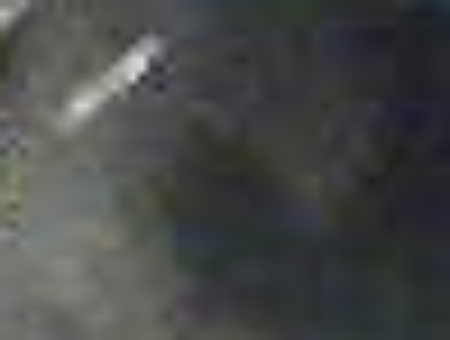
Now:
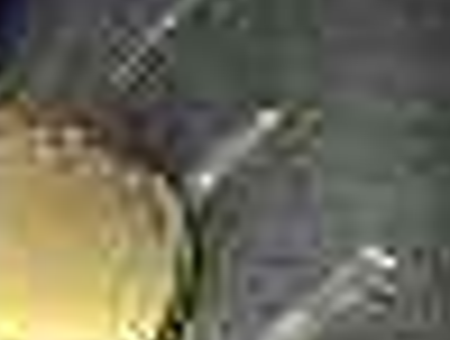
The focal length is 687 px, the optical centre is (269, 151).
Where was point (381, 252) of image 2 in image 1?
[156, 44]
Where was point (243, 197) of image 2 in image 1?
[43, 27]
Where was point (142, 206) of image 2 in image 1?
out of view
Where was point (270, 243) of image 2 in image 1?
[67, 62]
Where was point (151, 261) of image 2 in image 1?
out of view
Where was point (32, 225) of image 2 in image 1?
out of view
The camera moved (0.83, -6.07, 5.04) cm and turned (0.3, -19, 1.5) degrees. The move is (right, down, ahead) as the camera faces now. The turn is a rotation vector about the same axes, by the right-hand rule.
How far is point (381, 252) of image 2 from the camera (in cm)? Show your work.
Same point in image 1: (156, 44)
Lens distortion: small
Without the rotation = (156, 44) rotated by (-0.3, 19, -1.5) degrees = (383, 48)
Parallax in y = 48 - 252 = -204 px
Pixels from centre = 48 - 151 = -103 px
Depth = (focal length * move down - pixels from centre * move ahead) / parallax = (687 * (-6.07) - (-103) * 5.04) / (-204) = (-4170.09 - (-519.12)) / (-204) = -3650.97 / (-204) = 17.9 cm
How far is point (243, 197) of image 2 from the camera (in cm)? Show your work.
Same point in image 1: (43, 27)
Lens distortion: too large to triangulate
Depth by eye ~ 21.5 cm
